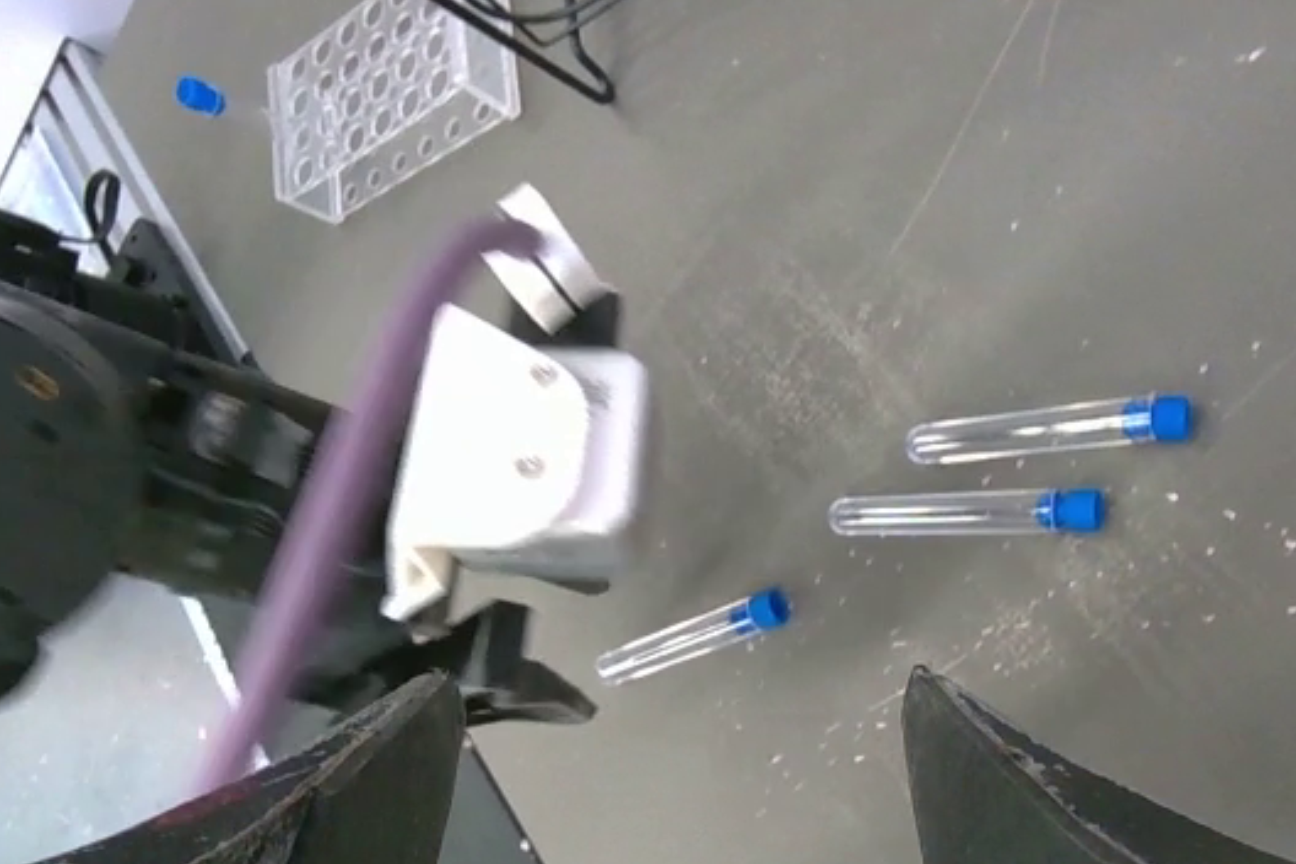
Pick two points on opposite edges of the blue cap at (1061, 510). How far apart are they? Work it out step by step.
Actual size: about 1.9 cm
Edge pixels: (1037, 510), (1105, 510)
Apparent size = 1105 - 1037 = 68 px
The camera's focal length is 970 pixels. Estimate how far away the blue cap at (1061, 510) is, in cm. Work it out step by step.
Depth = focal length * actual size / apparent size = 970 * 1.9 / 68 = 27.1 cm
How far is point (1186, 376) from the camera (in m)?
0.280
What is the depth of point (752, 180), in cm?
36.6
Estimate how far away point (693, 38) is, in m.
0.385
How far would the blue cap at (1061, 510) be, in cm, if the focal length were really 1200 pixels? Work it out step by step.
Depth = focal length * actual size / apparent size = 1200 * 1.9 / 68 = 33.5 cm
